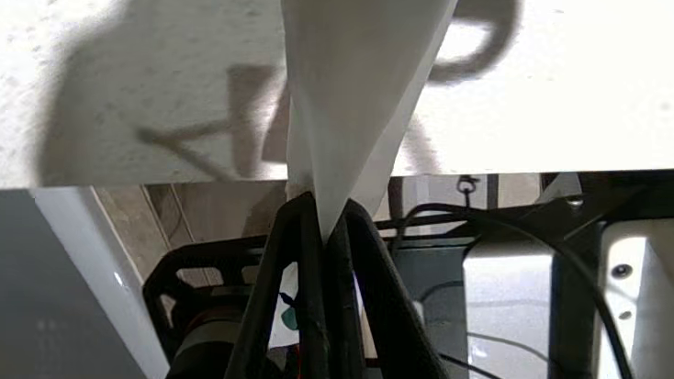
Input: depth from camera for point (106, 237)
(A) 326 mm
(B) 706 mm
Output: B
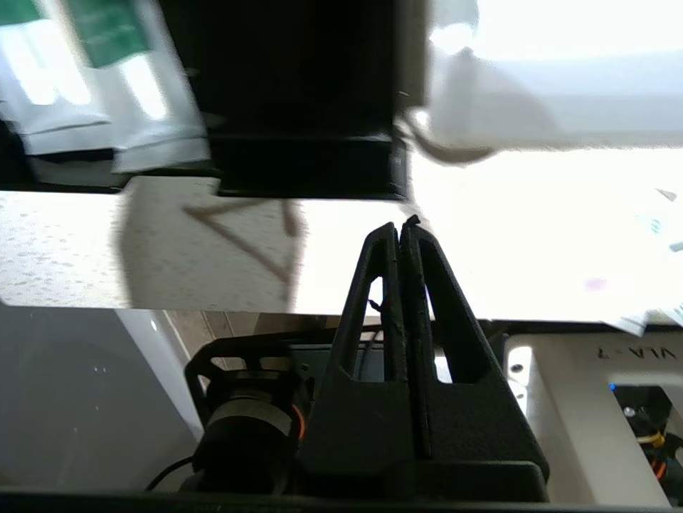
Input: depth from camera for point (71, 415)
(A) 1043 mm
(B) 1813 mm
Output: A
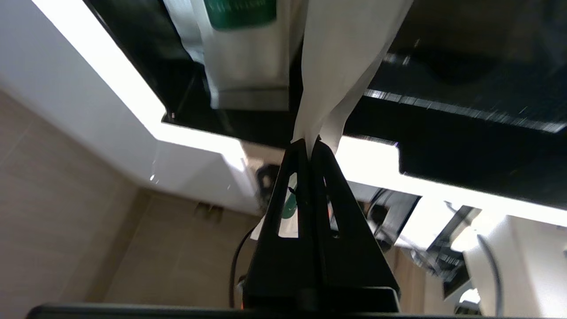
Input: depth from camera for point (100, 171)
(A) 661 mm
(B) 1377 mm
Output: B
